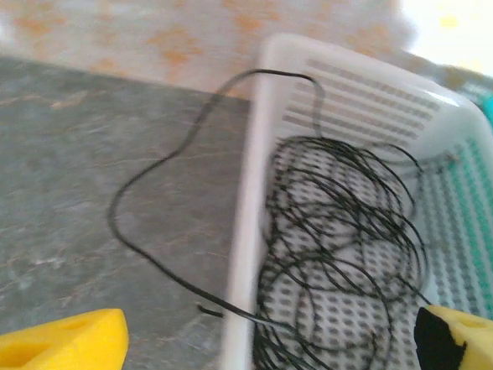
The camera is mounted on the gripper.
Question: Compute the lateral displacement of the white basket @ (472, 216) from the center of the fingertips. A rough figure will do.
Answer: 21 cm to the right, roughly.

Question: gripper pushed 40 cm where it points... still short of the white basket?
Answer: no

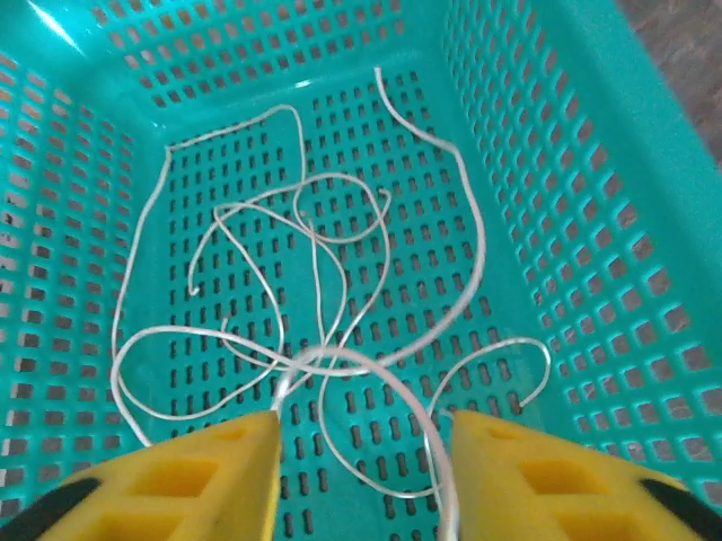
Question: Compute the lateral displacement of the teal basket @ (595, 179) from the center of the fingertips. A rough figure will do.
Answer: 7 cm to the right, roughly.

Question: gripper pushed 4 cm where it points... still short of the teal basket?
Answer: yes

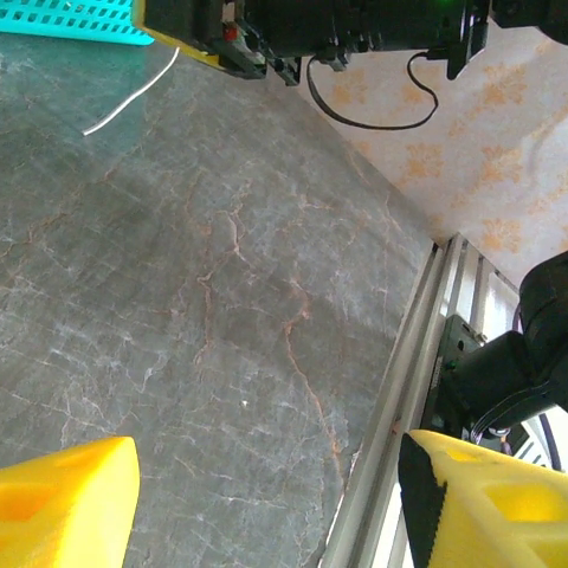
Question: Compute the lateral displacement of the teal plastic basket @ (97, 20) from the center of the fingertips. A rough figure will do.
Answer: 13 cm to the left, roughly.

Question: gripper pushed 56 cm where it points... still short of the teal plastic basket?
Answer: no

